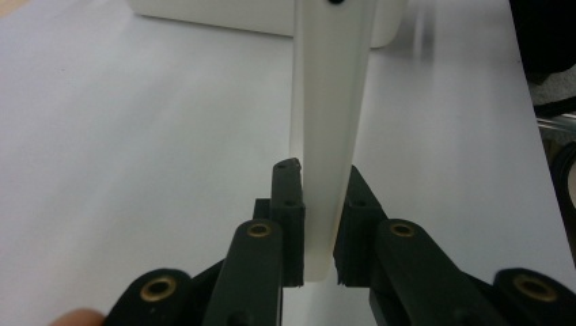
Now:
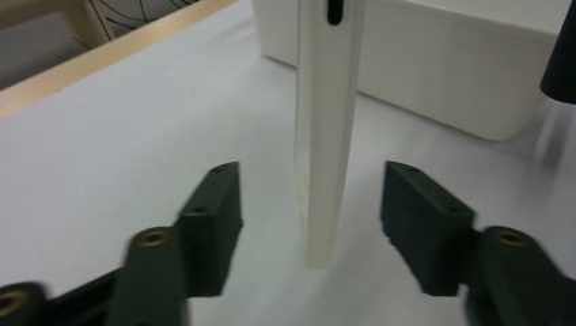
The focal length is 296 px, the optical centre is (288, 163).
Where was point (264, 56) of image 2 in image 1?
[138, 16]
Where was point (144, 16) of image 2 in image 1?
out of view
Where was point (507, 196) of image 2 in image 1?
[400, 87]
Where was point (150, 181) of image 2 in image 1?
[35, 174]
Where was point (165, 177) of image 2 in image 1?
[53, 165]
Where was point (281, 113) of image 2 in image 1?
[173, 67]
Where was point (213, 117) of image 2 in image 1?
[96, 89]
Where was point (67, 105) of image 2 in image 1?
out of view
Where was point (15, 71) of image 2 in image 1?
out of view
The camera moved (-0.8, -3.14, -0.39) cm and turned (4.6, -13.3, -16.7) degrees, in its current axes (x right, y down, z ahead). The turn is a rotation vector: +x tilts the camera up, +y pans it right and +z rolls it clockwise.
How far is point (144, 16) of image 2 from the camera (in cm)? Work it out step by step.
Match in image 1: out of view, so can't triangulate
Estimated depth ≈ 182.4 cm
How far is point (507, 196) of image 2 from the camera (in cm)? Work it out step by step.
Match in image 1: (400, 87)
Lens distortion: small
With the camera's turn undone = (400, 87) rotated by (-4.6, 13.3, 16.7) degrees = (501, 153)
Disparity in y = 153 − 196 = -43 px
Pixels from centre = 153 − 163 = -10 px
Depth = (focal length × move down − pixels from centre × move ahead) ÷ disparity = (296 × (-3.14) − (-10) × (-0.39)) ÷ (-43) = (-929.44 − 3.9) ÷ (-43) = -933.34 ÷ (-43) = 21.7 cm
